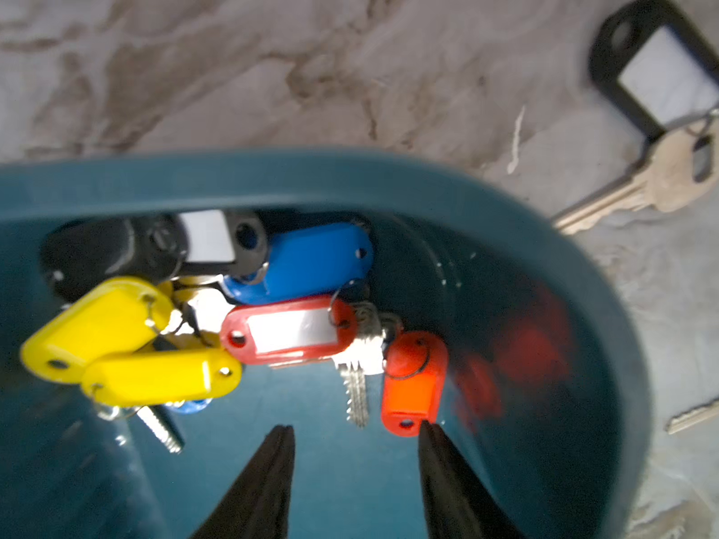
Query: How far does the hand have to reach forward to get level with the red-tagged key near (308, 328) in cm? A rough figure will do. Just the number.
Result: 2
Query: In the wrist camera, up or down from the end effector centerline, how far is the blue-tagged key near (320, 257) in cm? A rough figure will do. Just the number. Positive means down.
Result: -5
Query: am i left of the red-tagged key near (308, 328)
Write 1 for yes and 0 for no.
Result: 0
